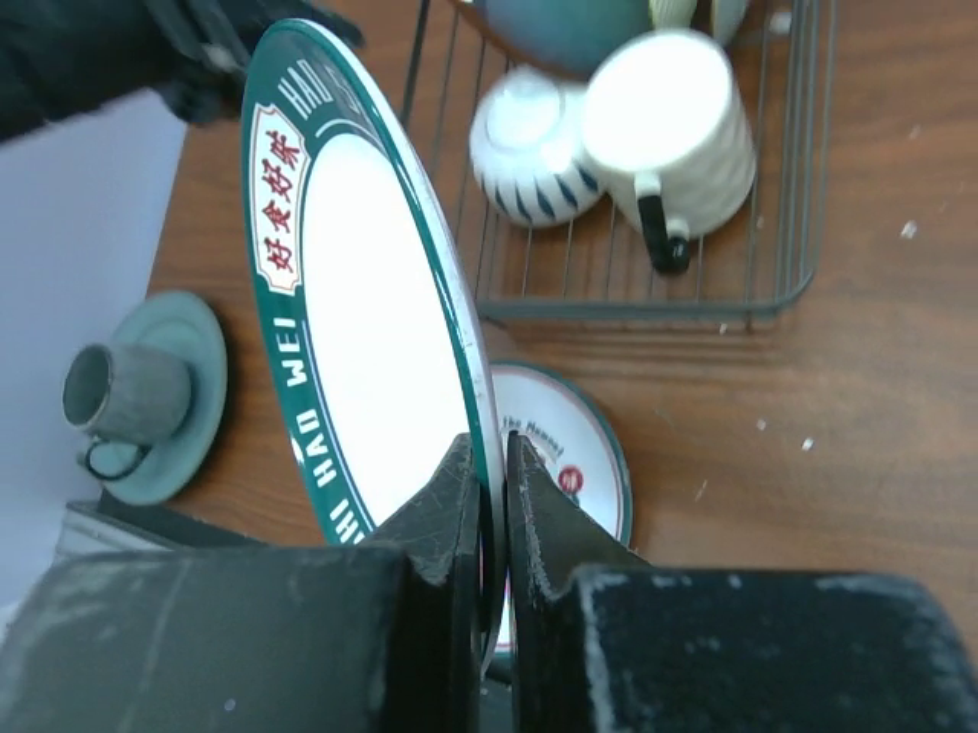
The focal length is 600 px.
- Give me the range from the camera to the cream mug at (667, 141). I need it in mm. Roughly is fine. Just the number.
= 309
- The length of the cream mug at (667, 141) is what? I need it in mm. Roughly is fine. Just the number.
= 114
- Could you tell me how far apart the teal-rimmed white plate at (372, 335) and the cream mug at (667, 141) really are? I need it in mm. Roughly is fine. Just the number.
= 194
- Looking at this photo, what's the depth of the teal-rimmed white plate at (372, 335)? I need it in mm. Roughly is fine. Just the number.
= 214
